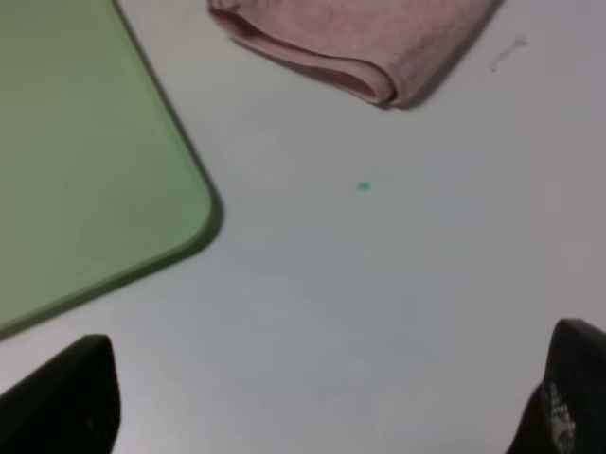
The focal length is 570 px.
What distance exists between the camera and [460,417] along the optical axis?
12.40 inches

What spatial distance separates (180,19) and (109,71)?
0.071 m

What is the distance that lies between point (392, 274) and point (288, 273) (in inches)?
2.53

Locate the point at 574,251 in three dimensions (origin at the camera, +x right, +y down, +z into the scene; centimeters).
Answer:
(16.3, 1.2, 35.4)

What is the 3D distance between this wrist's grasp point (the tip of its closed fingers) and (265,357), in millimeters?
218

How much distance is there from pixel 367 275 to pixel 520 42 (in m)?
0.218

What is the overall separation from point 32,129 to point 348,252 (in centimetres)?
24.2

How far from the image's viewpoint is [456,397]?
0.319m

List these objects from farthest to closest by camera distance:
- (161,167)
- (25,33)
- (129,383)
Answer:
(25,33)
(161,167)
(129,383)

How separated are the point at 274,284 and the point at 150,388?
93mm

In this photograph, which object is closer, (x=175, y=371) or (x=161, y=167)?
(x=175, y=371)

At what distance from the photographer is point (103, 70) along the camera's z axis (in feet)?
1.418

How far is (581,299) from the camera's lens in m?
0.340

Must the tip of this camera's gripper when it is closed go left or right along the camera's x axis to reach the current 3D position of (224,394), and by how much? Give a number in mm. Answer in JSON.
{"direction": "left", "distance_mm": 50}

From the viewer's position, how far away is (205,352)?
339mm

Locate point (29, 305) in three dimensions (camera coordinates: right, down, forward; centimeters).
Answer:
(-17.0, 4.5, 35.4)

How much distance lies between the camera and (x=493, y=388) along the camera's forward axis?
0.321 m

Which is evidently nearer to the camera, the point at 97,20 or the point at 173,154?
the point at 173,154

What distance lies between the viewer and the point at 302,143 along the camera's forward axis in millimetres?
398

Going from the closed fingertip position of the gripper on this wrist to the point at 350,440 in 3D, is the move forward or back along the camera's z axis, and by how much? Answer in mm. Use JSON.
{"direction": "forward", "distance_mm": 190}

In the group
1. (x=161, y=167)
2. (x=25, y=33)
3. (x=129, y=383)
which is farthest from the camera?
(x=25, y=33)

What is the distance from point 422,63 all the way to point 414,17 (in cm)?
4.3

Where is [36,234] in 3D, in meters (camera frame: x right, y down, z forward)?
(-0.175, 0.002, 0.374)

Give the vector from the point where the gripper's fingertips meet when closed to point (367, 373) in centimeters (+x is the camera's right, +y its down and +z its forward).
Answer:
(3.1, 5.1, 20.5)

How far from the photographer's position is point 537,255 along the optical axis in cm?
35.4

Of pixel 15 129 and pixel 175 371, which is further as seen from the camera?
pixel 15 129

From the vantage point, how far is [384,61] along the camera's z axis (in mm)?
408
